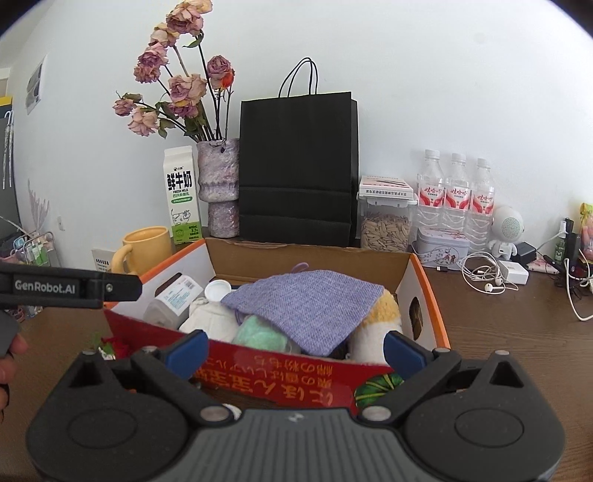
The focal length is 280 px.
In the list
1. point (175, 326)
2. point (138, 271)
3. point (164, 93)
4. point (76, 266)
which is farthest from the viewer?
point (76, 266)

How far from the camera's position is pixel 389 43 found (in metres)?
0.447

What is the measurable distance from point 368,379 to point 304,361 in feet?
0.157

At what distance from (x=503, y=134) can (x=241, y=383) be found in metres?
0.692

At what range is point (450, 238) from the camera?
0.462 m

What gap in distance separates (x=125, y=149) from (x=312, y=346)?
1.015 m

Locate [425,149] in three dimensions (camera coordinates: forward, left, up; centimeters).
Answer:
(52.4, -28.5, 26.2)

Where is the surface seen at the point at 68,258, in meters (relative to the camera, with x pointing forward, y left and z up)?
(1.255, 1.396, 0.058)

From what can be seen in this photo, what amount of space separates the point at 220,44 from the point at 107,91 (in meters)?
0.578

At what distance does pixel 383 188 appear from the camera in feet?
1.470

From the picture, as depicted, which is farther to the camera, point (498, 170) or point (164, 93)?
point (164, 93)

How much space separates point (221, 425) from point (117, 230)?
3.932ft

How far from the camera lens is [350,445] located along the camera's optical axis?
0.147 ft

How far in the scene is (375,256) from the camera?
37.5cm

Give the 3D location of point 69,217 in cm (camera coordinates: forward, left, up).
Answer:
(110.1, 123.6, 27.5)

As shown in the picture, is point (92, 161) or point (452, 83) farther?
point (92, 161)

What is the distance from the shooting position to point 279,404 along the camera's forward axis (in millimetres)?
218

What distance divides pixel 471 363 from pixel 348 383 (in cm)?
12.2

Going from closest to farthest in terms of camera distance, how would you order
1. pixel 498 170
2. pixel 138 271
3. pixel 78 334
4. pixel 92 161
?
pixel 78 334 < pixel 138 271 < pixel 498 170 < pixel 92 161

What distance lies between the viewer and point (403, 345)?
108 mm

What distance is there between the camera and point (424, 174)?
1.710 feet

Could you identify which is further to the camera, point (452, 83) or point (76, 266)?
point (76, 266)

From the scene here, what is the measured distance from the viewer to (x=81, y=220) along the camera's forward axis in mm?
1063
